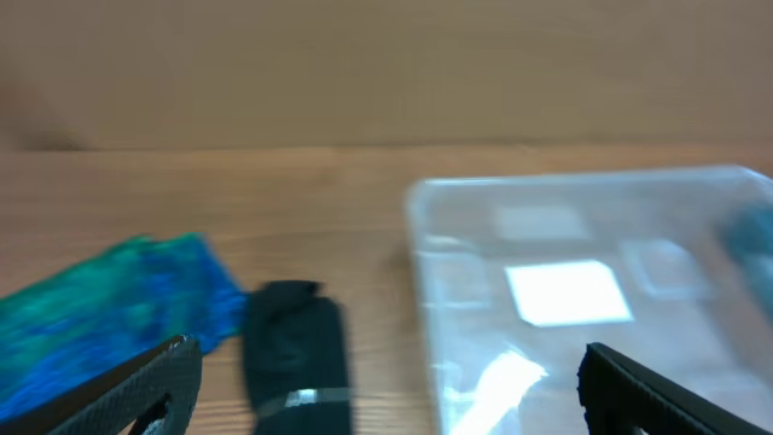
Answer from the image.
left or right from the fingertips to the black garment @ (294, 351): Left
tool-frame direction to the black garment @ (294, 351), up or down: Down
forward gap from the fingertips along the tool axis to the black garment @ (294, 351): 22cm
